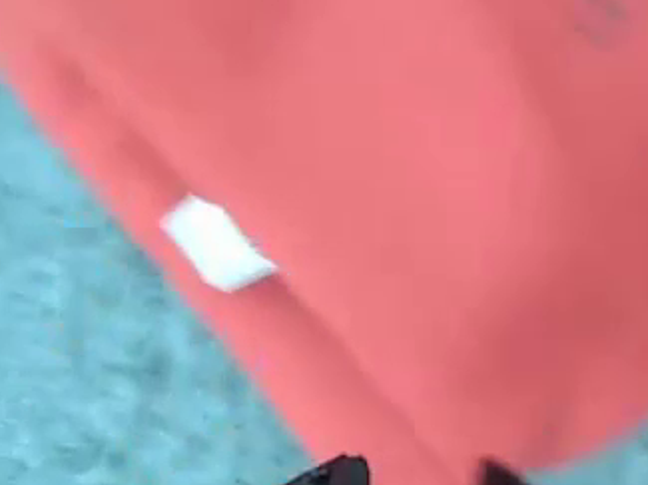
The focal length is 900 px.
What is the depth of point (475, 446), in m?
0.20
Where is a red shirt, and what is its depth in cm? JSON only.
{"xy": [435, 158], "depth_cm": 17.0}
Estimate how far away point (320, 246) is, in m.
0.18
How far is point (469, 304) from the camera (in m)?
0.18
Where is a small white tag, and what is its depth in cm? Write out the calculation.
Pixel: (216, 240)
Edge pixels: (177, 206), (249, 284)
Size in the image = sqrt((249 - 177)^2 + (284 - 206)^2) = 106 px
Actual size ≈ 2.1 cm
Distance = focal length * actual size / size in the image = 900 * 2.1 / 106 = 17.8 cm
